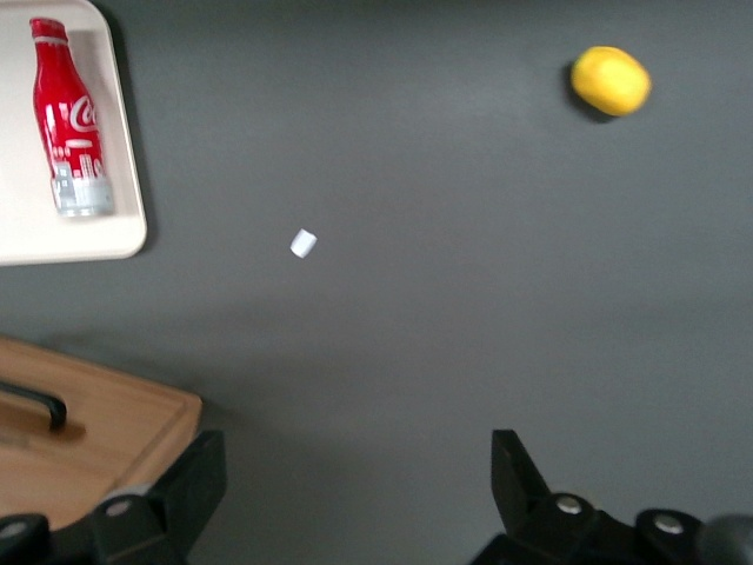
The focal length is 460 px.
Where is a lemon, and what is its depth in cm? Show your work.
Location: (607, 77)
Edges: (577, 58), (643, 101)
Span in the image = √((643 − 577)² + (101 − 58)²) = 79 px
Real span ≈ 8.2 cm
Depth = focal length × real span / span in the image = 460 × 8.2 / 79 = 47.7 cm
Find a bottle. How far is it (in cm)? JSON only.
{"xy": [64, 108], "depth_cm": 46.2}
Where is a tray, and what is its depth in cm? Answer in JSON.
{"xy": [35, 236], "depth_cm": 51.8}
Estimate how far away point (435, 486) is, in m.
0.613
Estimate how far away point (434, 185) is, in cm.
52.0
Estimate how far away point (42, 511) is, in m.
0.321
